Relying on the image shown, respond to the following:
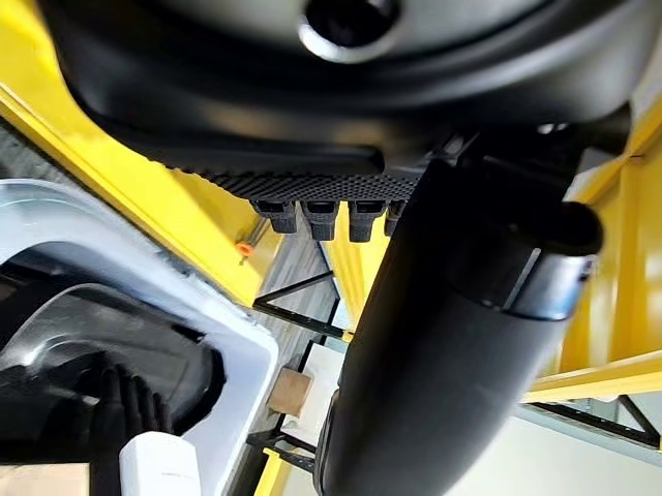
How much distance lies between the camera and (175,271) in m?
0.245

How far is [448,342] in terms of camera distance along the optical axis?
5.8 centimetres

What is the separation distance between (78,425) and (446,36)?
368 mm

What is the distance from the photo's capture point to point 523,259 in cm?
5.0

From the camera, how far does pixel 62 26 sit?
0.133 feet

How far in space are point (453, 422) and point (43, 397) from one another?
1.061 ft

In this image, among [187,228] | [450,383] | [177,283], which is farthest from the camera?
[187,228]

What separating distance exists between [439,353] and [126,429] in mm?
304

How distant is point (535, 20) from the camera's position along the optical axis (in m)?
0.037

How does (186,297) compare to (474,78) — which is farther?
(186,297)

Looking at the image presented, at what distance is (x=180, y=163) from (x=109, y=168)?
49.7 centimetres

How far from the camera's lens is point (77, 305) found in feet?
0.800

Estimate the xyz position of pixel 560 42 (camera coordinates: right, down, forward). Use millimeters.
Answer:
(27, -27, 39)

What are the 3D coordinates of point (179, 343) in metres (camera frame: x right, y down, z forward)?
(-0.189, 0.094, 0.360)

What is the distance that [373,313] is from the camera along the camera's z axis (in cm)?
6.6

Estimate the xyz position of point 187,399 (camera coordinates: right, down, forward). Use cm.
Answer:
(-20.2, 17.7, 40.4)

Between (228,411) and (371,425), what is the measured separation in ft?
1.488

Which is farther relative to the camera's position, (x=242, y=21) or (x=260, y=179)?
(x=260, y=179)

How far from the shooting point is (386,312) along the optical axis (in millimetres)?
62

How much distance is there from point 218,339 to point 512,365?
0.401 metres

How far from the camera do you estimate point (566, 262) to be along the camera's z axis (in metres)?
0.050

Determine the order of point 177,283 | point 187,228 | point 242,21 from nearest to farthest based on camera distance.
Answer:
point 242,21 < point 177,283 < point 187,228

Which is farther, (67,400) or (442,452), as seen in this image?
(67,400)
